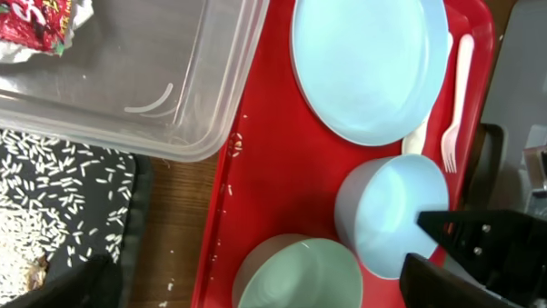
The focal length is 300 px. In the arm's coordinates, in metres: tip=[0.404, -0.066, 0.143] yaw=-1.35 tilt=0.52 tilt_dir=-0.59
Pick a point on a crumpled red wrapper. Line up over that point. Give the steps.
Crumpled red wrapper: pixel (24, 22)
Where the gripper would land: (184, 186)
Error right in the picture ≈ -0.089 m
Error up in the picture ≈ 0.101 m
Picture right, in the arm's axes = (cos(yaw), sin(yaw)) = (cos(-1.35), sin(-1.35)) = (0.219, -0.976)
Picture up, in the arm's axes = (-sin(yaw), cos(yaw)) = (0.976, 0.219)
Move = error right × picture right + error up × picture up = -0.089 × (0.219, -0.976) + 0.101 × (0.976, 0.219) = (0.079, 0.109) m
Target = tip + move = (0.404, -0.066) + (0.079, 0.109) = (0.483, 0.043) m
Distance to move = √(0.079² + 0.109²) = 0.135 m
Lined up before the move (within 0.02 m)? 0.135 ≥ 0.02, so no
